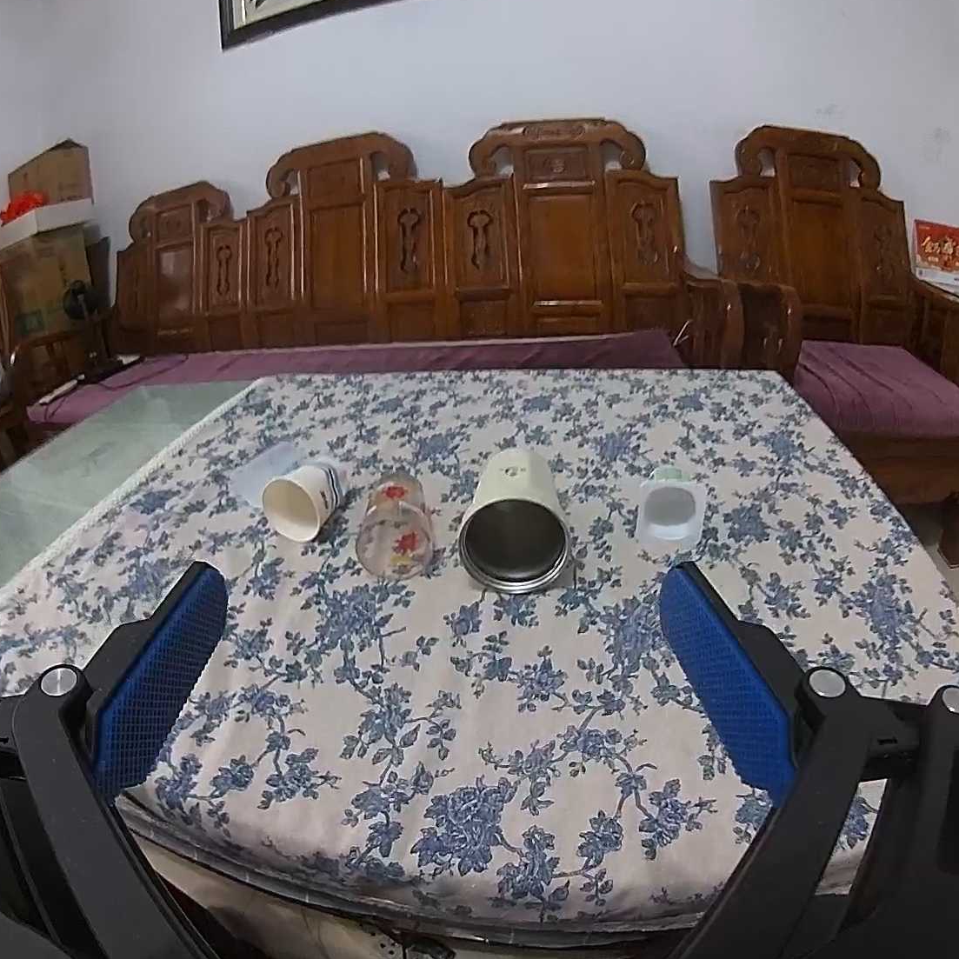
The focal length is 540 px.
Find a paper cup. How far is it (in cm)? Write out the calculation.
Position in the image: (301, 502)
Edge pixels: (290, 471), (318, 533)
Size in pixels = sqrt((318 - 290)^2 + (533 - 471)^2) = 68 px
True size ≈ 6.9 cm
Depth = focal length * true size / size in pixels = 540 * 6.9 / 68 = 54.8 cm
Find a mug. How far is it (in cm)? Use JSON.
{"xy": [514, 530], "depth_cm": 45.6}
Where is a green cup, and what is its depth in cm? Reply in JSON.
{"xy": [670, 510], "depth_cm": 45.4}
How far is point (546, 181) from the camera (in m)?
1.45
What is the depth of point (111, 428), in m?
0.91
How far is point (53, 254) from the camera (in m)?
1.66
